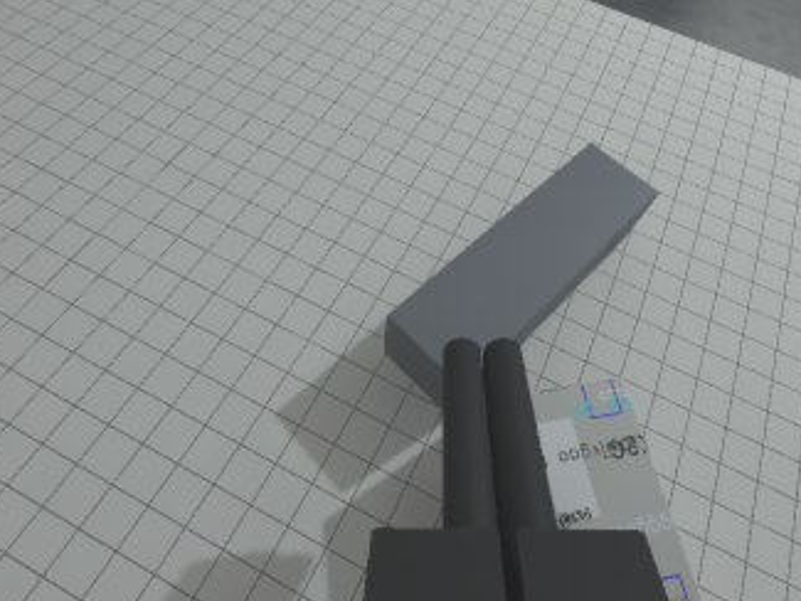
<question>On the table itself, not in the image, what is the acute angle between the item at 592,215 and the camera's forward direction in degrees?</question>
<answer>42°</answer>
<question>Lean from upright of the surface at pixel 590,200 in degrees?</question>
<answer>90°</answer>
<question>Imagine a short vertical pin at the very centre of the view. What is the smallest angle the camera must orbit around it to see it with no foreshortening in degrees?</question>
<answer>64°</answer>
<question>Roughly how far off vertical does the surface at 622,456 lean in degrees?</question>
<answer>90°</answer>
